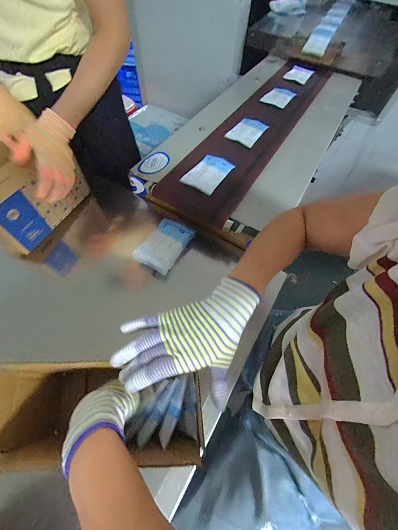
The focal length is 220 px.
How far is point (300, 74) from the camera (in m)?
0.89
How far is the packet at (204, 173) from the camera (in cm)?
55.7
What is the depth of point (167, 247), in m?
0.51
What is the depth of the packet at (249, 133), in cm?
65.8
